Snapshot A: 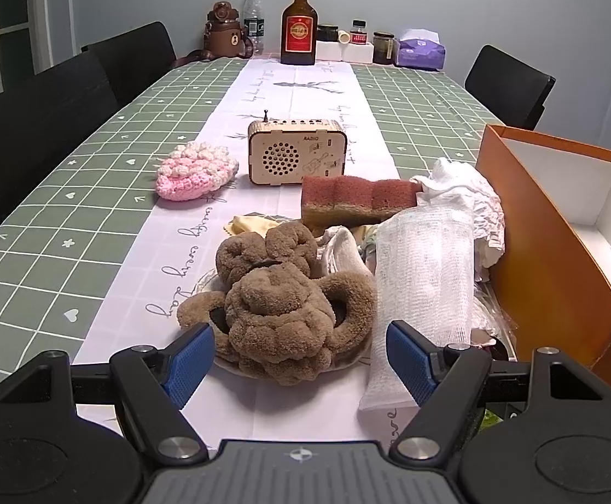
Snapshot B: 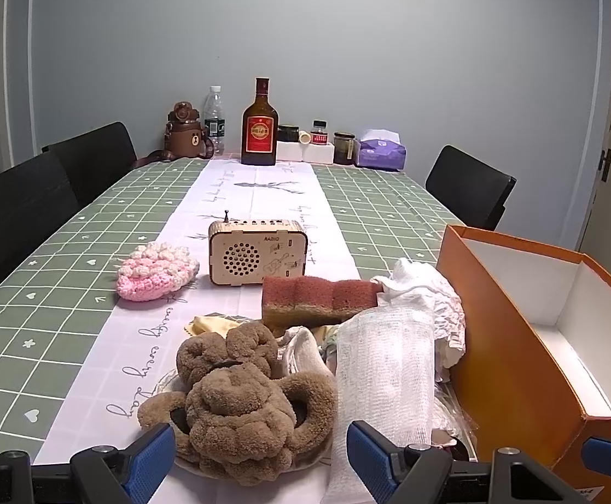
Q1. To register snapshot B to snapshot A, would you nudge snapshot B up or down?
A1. up

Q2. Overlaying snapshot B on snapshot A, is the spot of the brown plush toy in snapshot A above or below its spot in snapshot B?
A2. above

